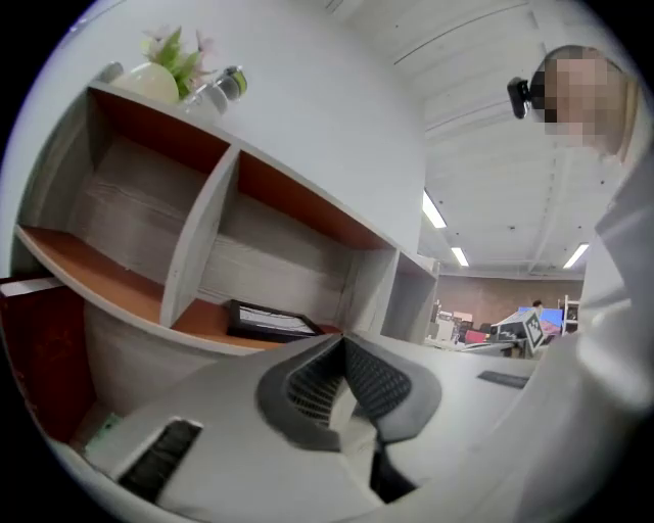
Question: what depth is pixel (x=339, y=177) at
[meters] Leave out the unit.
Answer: 0.373

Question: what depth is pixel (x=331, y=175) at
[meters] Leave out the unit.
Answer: 0.359

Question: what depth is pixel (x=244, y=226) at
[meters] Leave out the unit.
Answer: 0.250

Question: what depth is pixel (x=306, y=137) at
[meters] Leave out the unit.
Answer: 0.311

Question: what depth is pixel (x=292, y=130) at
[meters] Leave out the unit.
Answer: 0.290

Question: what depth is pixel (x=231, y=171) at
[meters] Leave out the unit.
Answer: 0.143

